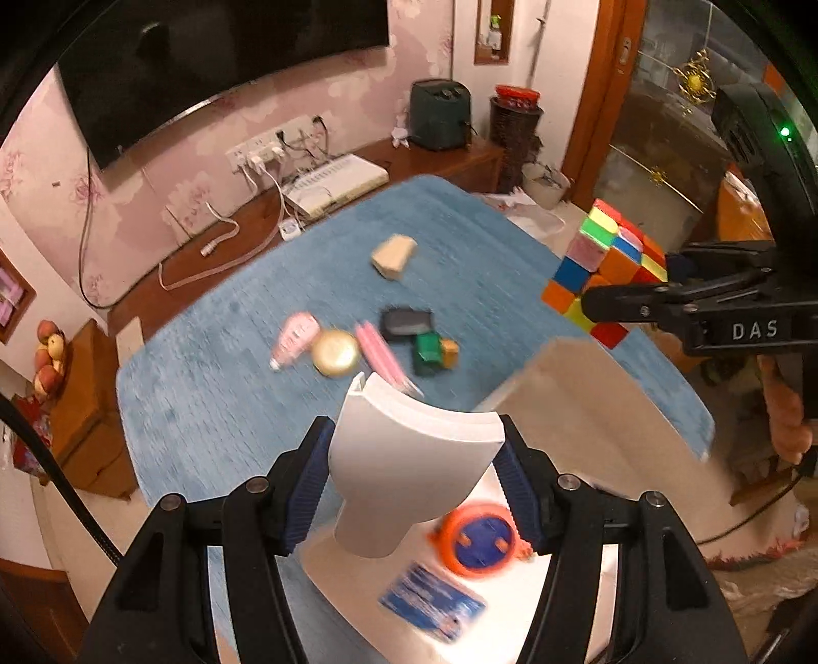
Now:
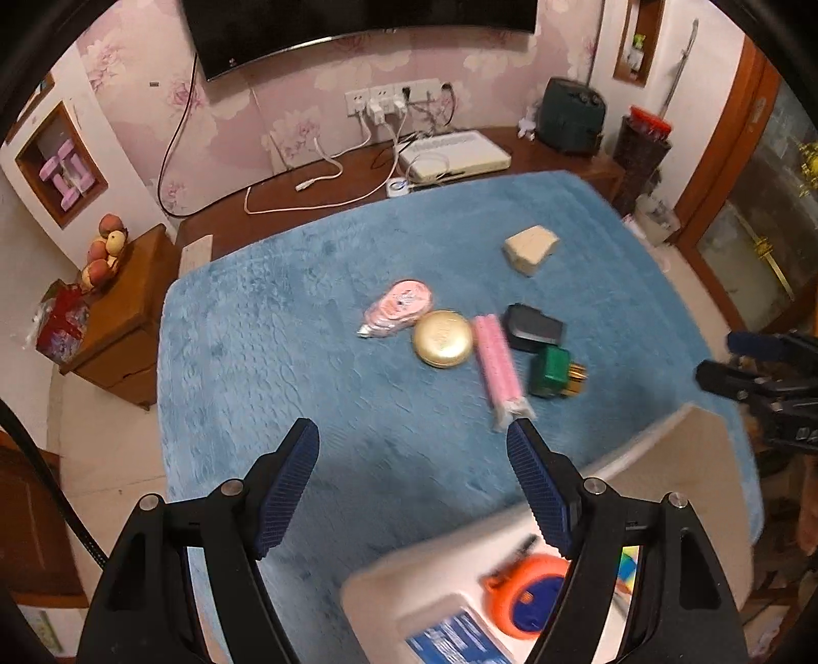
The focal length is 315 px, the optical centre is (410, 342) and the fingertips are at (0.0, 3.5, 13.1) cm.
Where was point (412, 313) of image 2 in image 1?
[307, 341]
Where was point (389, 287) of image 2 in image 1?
[286, 325]
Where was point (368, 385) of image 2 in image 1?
[290, 407]
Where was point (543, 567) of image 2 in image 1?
[472, 511]
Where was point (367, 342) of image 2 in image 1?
[280, 375]
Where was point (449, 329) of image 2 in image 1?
[338, 344]
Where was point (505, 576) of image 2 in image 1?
[440, 526]
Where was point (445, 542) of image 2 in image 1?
[374, 508]
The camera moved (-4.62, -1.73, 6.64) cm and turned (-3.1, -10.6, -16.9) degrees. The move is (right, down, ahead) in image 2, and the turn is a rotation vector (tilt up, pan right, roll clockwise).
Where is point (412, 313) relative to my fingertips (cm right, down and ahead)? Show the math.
Same point in image 1: (307, 341)
Lens distortion: too large to triangulate
Depth by eye: about 28.7 cm
Right of the camera = (x - centre x) * depth / focal length = (412 - 410) * 28.7 / 315 = 0.2 cm
Down from the camera = (y - centre y) * depth / focal length = (313 - 342) * 28.7 / 315 = -2.6 cm
From the fingertips = (right, down, depth) - fingertips = (0.2, -2.6, 28.7) - (0.0, 3.5, 13.1) = (0.2, -6.1, 15.6) cm
Between the fingers? no
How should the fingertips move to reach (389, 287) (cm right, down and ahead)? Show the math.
Same point in image 1: (286, 325)
Lens distortion: too large to triangulate
Depth by eye: about 32.0 cm
Right of the camera = (x - centre x) * depth / focal length = (389 - 410) * 32.0 / 315 = -2.1 cm
Down from the camera = (y - centre y) * depth / focal length = (287 - 342) * 32.0 / 315 = -5.6 cm
From the fingertips = (right, down, depth) - fingertips = (-2.1, -5.6, 32.0) - (0.0, 3.5, 13.1) = (-2.1, -9.1, 18.9) cm
Between the fingers? no
